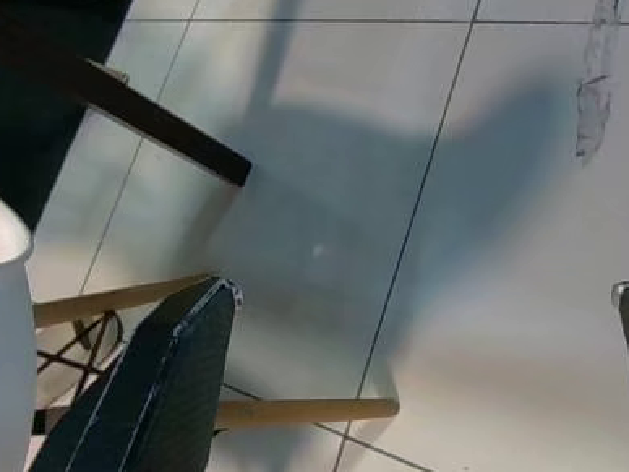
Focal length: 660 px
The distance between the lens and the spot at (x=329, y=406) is 71.5 cm.
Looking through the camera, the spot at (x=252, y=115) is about 102.9 cm away.
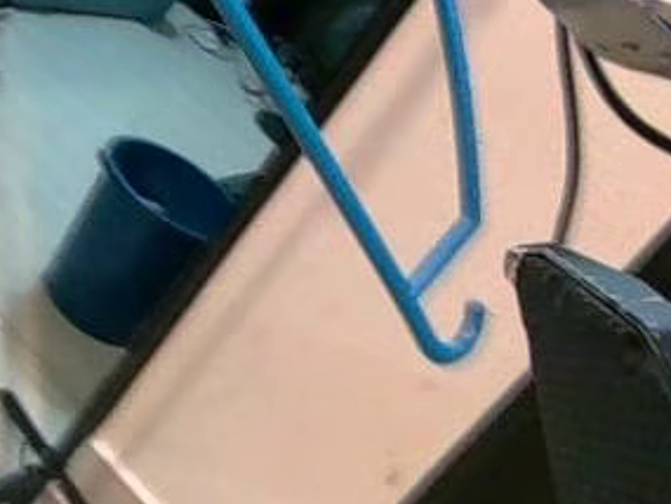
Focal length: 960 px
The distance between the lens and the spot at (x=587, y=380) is 10.2 cm.
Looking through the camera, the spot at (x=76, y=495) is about 119.5 cm away.
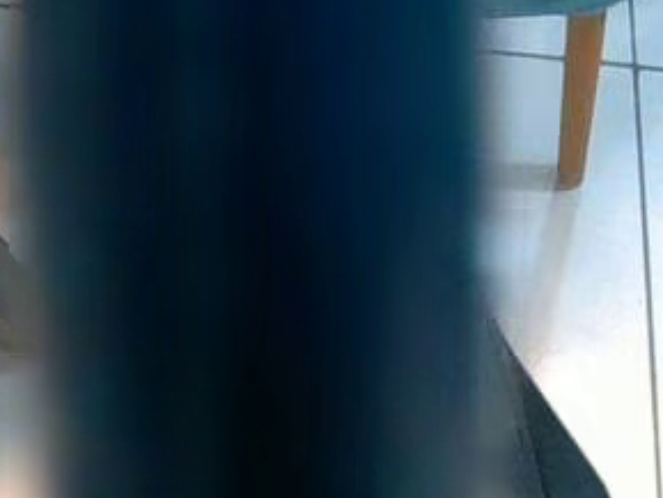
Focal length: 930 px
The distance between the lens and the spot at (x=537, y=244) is 68.7 cm.
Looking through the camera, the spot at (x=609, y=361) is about 67.6 cm away.
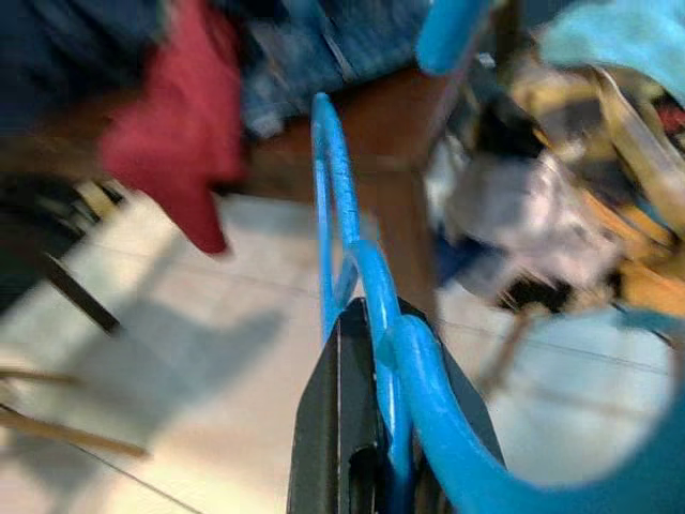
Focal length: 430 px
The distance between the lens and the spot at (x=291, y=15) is 37.4 cm.
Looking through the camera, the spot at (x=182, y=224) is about 47.4 cm away.
